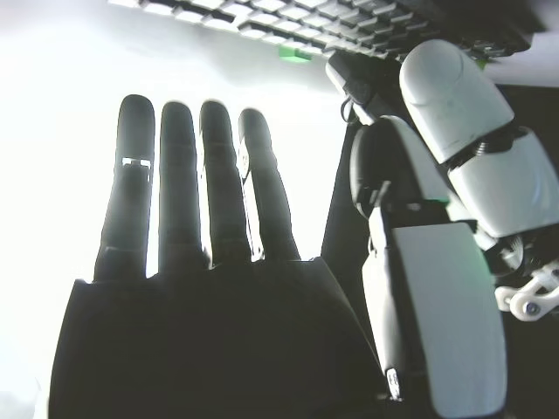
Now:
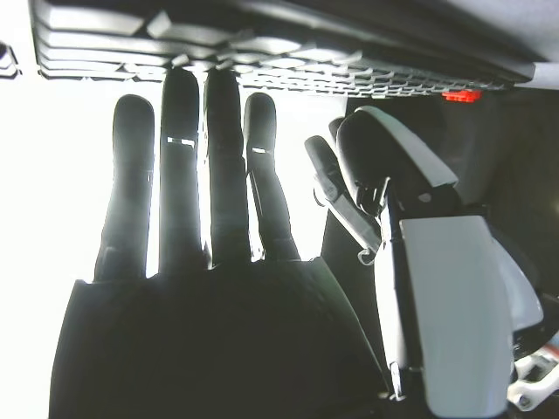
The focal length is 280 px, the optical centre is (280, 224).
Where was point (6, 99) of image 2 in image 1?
[35, 49]
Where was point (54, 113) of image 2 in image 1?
[78, 68]
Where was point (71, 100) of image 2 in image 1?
[95, 58]
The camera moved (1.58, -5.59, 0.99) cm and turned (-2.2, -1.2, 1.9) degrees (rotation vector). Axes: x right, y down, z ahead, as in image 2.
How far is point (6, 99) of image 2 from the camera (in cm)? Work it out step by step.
Same point in image 1: (35, 49)
Lens distortion: too large to triangulate
Depth ≈ 23.8 cm
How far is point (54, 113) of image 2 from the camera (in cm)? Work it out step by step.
Same point in image 1: (78, 68)
Lens distortion: too large to triangulate
Depth ≈ 26.6 cm
